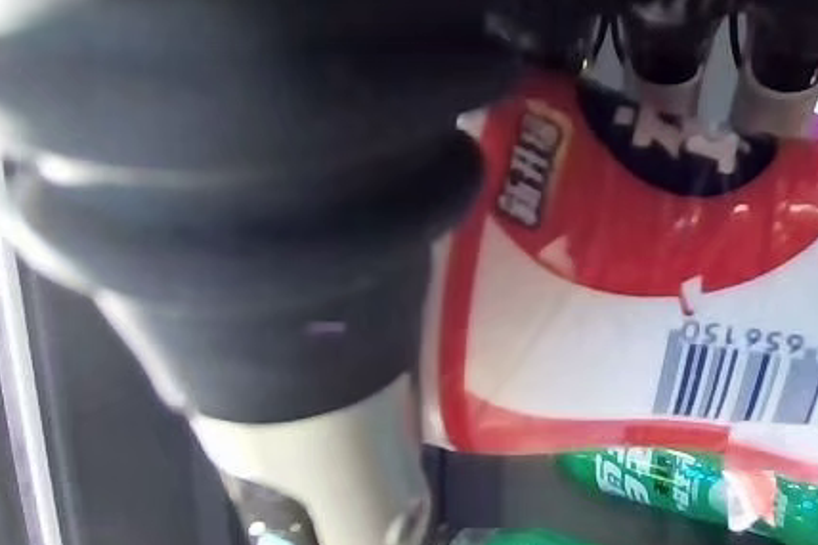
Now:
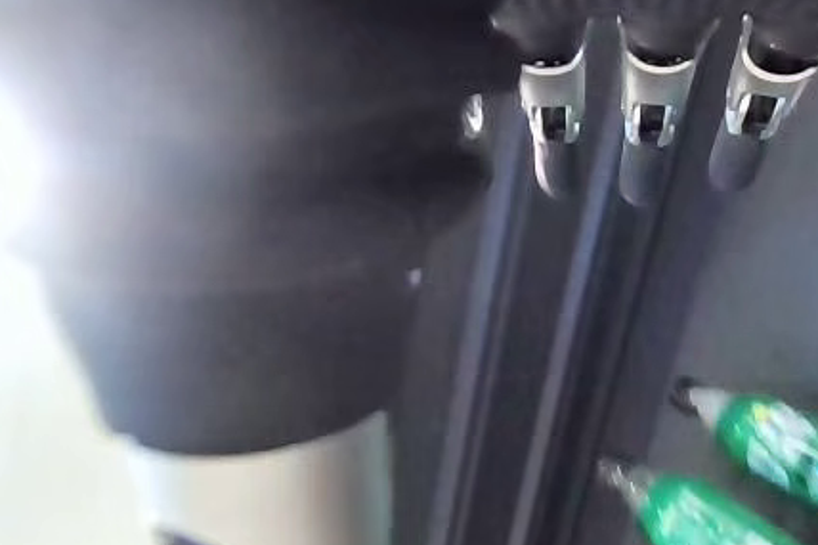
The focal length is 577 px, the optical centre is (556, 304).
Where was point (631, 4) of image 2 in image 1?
on the gripper
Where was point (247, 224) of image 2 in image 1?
moved
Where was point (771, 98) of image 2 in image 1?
on the gripper
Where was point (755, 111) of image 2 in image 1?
on the gripper
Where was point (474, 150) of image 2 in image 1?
on the gripper
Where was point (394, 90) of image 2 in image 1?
on the gripper
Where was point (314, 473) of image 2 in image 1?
on the gripper
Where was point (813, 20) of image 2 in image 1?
on the gripper
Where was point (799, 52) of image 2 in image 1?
on the gripper
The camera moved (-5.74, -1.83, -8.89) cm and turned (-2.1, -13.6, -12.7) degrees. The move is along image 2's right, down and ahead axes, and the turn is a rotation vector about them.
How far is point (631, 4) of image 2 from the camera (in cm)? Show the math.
Match in image 1: it moves with the camera, so can't triangulate
Depth ≈ 7.5 cm
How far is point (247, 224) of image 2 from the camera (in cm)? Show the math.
Match in image 1: it moved, so can't triangulate
Depth ≈ 6.1 cm
